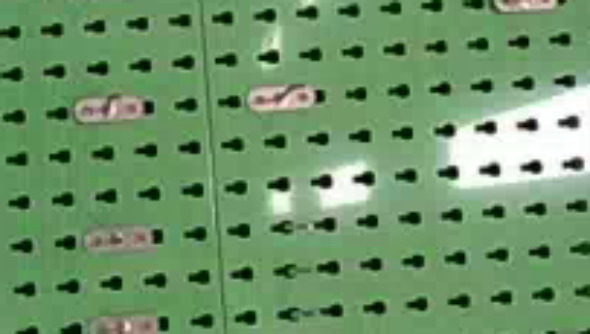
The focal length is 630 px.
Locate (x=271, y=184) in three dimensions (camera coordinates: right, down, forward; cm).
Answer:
(-3.0, 2.1, 75.9)

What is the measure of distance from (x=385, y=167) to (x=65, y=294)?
0.398m

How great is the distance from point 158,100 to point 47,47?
14.3 centimetres

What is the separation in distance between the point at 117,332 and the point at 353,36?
0.440m

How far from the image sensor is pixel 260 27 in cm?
75.1

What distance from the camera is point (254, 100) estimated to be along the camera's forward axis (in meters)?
0.739

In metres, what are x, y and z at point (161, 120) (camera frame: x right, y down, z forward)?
(-0.155, -0.054, 0.716)

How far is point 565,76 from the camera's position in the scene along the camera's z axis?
826 millimetres

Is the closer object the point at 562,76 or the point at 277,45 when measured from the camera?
the point at 277,45

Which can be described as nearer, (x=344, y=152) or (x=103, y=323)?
(x=103, y=323)

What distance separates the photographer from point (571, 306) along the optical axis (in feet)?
2.610

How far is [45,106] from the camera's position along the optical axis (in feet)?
2.262

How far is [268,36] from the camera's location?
753 mm

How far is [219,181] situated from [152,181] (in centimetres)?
7.7

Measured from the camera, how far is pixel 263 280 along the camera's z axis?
72.2 cm

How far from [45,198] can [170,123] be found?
16.9 centimetres

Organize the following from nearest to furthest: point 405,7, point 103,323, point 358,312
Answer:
1. point 103,323
2. point 358,312
3. point 405,7

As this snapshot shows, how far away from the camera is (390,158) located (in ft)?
2.520

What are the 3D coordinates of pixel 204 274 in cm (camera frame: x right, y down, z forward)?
(-10.6, 12.6, 72.5)

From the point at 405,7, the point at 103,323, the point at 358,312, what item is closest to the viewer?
the point at 103,323

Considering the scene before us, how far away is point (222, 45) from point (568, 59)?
1.343 feet

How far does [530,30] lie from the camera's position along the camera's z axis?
81.9cm
